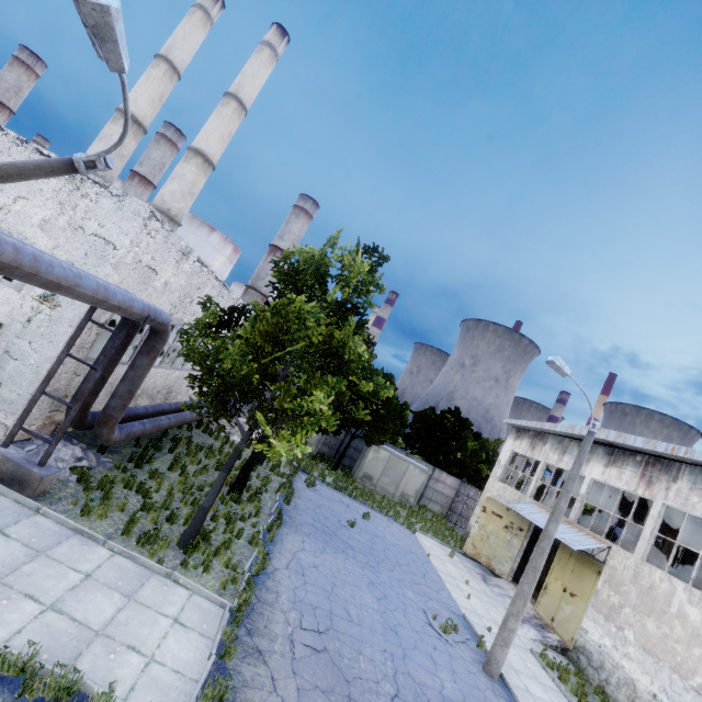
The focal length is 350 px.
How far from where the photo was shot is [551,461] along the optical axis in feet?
74.5

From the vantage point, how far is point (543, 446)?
2409 centimetres

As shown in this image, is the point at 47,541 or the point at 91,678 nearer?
the point at 91,678

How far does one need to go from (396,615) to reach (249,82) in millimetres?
40339

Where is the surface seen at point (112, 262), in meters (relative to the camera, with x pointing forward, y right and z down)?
(10.52, -7.15, -2.65)

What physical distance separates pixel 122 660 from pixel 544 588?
20189 mm

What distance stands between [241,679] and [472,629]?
420 inches

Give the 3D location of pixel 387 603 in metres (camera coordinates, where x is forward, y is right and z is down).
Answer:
(12.23, 1.28, 8.81)

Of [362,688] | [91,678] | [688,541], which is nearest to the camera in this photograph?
[91,678]

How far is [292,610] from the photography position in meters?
9.35

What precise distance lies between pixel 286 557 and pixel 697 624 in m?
14.4

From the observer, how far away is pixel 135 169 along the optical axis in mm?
79188

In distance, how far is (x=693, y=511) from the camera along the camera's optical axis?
13.9 m

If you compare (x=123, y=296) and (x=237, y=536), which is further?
(x=237, y=536)

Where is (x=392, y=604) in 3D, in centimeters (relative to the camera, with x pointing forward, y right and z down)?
(1232, 144, 891)

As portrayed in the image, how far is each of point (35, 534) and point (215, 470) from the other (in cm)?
840

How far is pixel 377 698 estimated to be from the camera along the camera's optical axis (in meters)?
7.96

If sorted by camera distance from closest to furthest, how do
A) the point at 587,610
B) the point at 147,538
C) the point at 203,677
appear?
the point at 203,677 → the point at 147,538 → the point at 587,610

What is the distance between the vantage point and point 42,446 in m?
9.96

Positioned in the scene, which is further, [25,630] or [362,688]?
[362,688]

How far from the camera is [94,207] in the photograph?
419 inches

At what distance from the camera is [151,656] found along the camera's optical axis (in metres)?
6.25

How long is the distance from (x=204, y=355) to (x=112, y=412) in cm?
393
